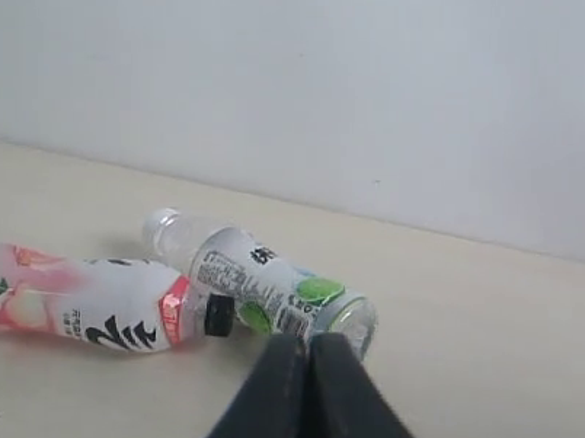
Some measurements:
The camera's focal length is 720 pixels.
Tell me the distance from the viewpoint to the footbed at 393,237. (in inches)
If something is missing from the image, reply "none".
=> none
Distance of pixel 147,419 from the lens? (in inches)
=> 19.3in
How far is the pink bottle at 74,301 from me, looking through this camera? (in inches)
If something is missing from the image, reply "none".
=> 20.3in
What's the depth of the green-label bottle at 264,281 in this frame? (in inches)
If something is missing from the image, reply "none".
=> 21.3in
Which lies at the greater depth: pixel 310,93 or pixel 194,272?
=> Pixel 310,93
